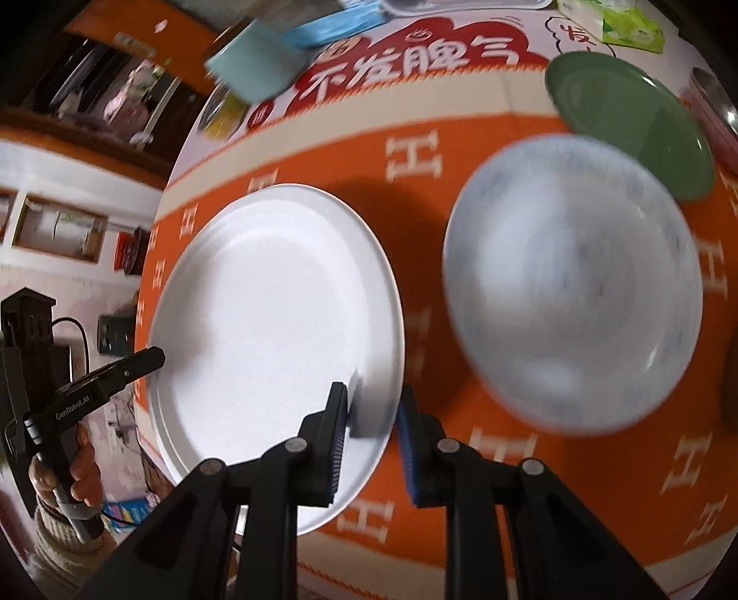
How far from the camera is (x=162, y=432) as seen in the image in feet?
0.559

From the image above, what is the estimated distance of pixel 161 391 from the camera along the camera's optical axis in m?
0.187

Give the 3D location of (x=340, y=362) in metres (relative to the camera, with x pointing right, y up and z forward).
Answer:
(-0.015, -0.022, 0.140)

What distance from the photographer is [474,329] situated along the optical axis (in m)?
0.153

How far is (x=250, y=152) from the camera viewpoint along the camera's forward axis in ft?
0.995

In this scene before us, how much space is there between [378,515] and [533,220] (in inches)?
9.66

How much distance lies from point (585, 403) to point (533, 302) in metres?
0.071

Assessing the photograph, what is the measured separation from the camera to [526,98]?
0.161 m

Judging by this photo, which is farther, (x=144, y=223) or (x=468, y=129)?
(x=144, y=223)

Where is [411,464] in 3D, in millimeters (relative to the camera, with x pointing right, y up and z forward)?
(12, -44, 76)

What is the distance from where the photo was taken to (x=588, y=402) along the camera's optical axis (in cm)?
12.3

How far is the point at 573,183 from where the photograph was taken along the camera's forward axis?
137 millimetres

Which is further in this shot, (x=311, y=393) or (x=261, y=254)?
(x=261, y=254)

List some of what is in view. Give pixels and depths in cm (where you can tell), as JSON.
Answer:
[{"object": "green plate", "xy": [632, 120]}, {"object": "grey plate", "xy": [572, 286], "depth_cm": 14.1}]

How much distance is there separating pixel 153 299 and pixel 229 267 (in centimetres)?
34.1

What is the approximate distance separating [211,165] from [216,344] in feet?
1.127

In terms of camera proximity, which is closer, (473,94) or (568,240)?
(568,240)

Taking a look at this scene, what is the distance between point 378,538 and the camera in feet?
0.604
